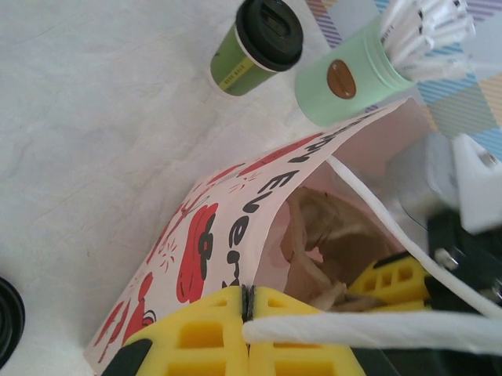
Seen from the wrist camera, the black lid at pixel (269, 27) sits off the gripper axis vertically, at 8 cm up.
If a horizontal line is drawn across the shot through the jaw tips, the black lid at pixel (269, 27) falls above it.
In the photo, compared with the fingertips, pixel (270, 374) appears lower.
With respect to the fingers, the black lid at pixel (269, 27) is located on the right.
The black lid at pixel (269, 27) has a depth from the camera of 33 cm.
